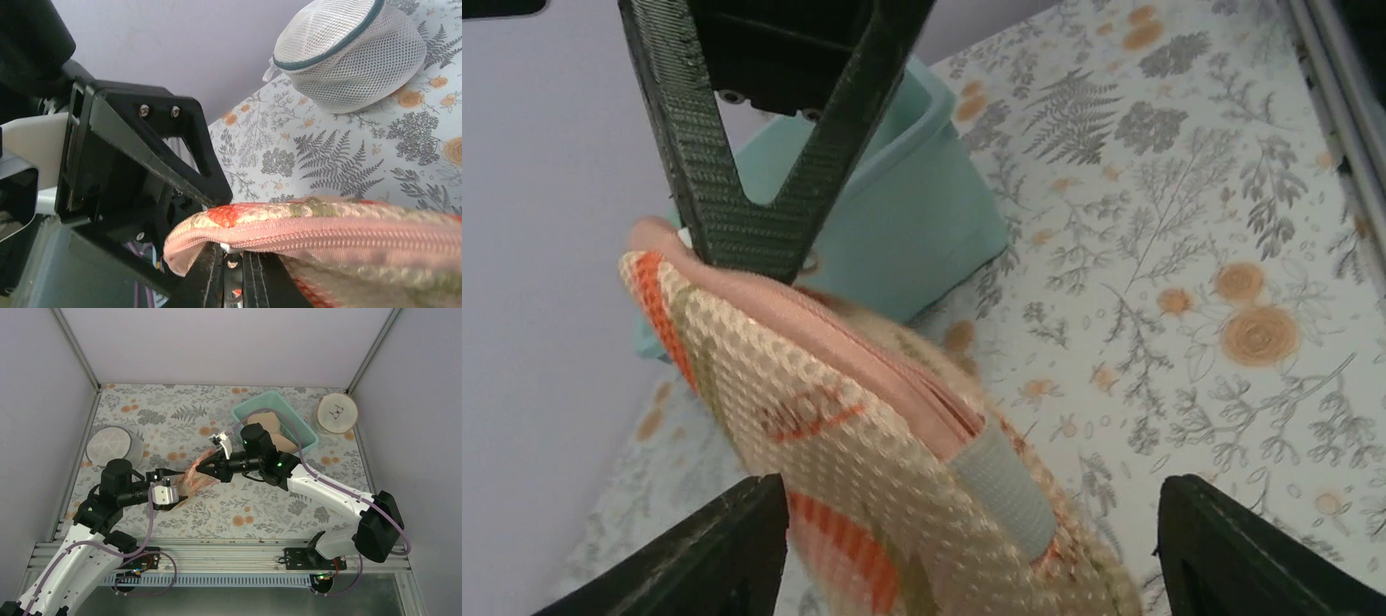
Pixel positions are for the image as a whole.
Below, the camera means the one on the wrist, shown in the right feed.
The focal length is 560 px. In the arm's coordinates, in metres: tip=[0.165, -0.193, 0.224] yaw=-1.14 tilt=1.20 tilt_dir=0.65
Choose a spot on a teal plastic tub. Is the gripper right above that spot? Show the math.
Teal plastic tub: at (914, 218)
Where the gripper would land: (971, 507)
Gap right in the image ≈ -0.117 m
Gap up in the image ≈ 0.268 m
Image right, in the arm's axes = (cos(yaw), sin(yaw)) = (cos(-1.14), sin(-1.14)) = (0.418, -0.909)
Image up, in the arm's axes = (-sin(yaw), cos(yaw)) = (0.909, 0.418)
Move = gap right * image right + gap up * image up = -0.117 * (0.418, -0.909) + 0.268 * (0.909, 0.418) = (0.195, 0.218) m
Target = tip + move = (0.165, -0.193) + (0.195, 0.218) = (0.360, 0.025) m
Distance to move = sqrt(0.195^2 + 0.218^2) = 0.292 m
Lined up (within 0.02 m)? 0.292 >= 0.02, so no
